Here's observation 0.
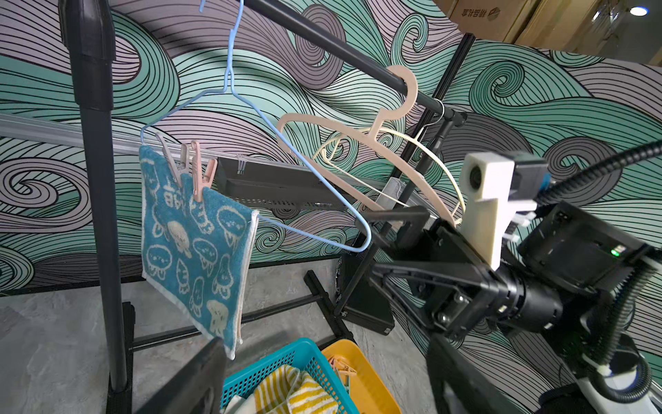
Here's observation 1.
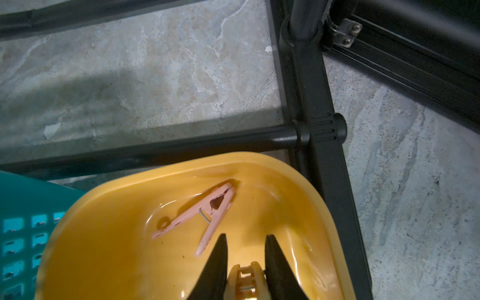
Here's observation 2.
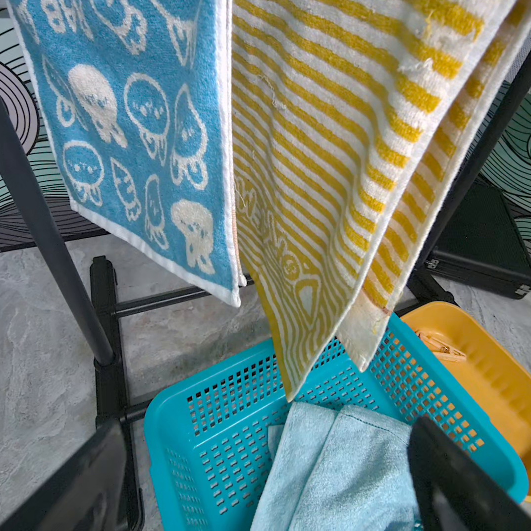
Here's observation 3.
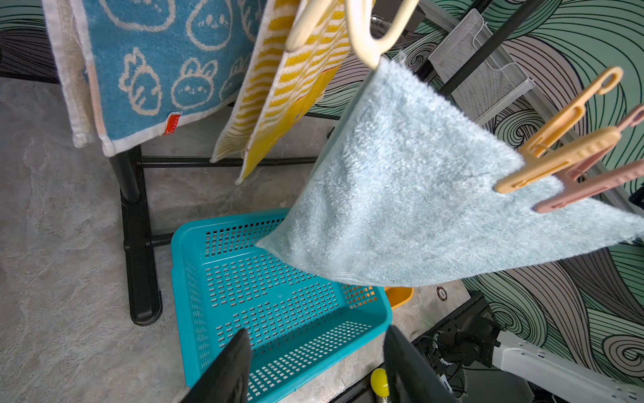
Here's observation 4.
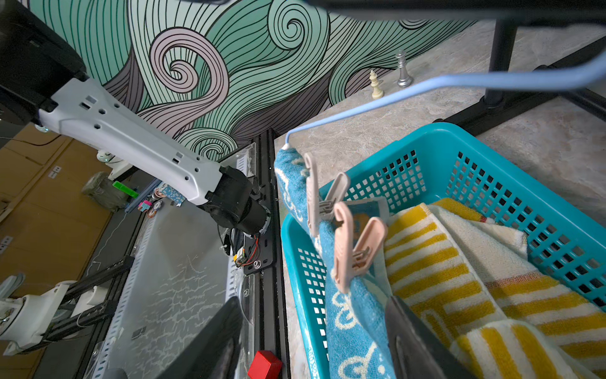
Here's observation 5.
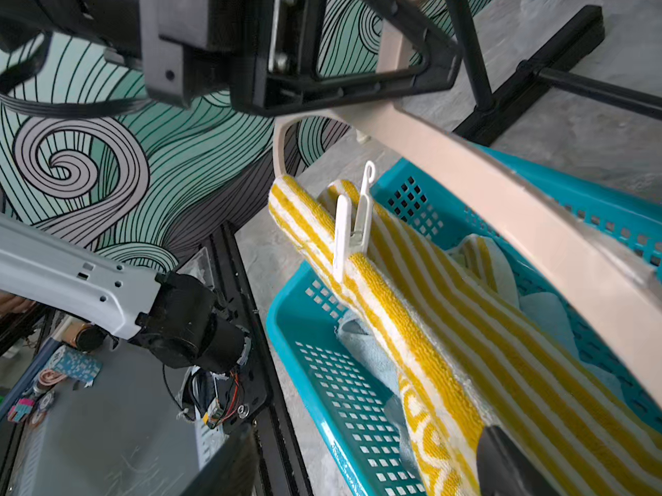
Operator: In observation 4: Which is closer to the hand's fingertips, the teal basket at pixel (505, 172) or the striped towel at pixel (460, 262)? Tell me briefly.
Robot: Should be the striped towel.
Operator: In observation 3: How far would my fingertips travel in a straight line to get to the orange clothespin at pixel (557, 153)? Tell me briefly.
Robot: Something like 16 centimetres.
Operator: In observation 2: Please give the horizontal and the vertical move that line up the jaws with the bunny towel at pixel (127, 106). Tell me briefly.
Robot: Just 11 centimetres left and 6 centimetres up.
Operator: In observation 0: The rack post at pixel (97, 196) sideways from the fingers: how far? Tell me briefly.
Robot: Roughly 25 centimetres left for the rack post at pixel (97, 196).
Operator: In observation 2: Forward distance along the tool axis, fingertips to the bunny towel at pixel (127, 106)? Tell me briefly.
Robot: That'd be 22 centimetres.
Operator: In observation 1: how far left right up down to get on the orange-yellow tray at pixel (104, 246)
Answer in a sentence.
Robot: Move 10 centimetres left and 3 centimetres down to align with the orange-yellow tray at pixel (104, 246).
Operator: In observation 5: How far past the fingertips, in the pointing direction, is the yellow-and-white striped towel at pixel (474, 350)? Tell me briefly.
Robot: 11 centimetres in the pointing direction.
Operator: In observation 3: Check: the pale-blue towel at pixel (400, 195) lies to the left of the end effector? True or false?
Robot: False.
